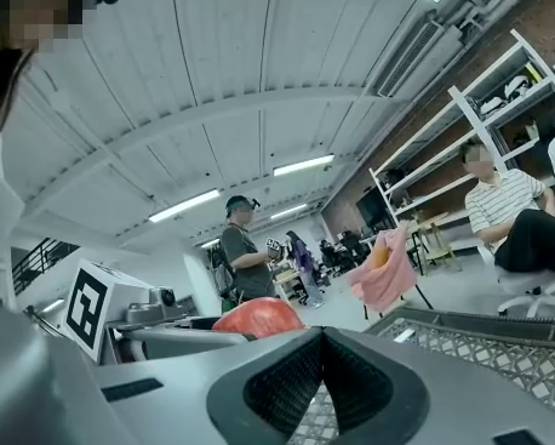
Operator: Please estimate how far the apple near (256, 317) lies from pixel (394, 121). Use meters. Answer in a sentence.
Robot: The vector from the apple near (256, 317) to pixel (394, 121) has a length of 4.005 m.
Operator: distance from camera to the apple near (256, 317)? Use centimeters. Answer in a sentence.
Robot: The distance between the lens and the apple near (256, 317) is 12.0 cm.
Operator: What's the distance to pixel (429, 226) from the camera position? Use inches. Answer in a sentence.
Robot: Along the camera's viewing axis, pixel (429, 226) is 75.9 in out.
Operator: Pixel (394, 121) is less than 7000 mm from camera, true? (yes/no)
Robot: Yes
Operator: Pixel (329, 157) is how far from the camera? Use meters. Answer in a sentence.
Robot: The camera sees pixel (329, 157) at a depth of 3.298 m.
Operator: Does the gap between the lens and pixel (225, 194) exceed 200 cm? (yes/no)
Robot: Yes
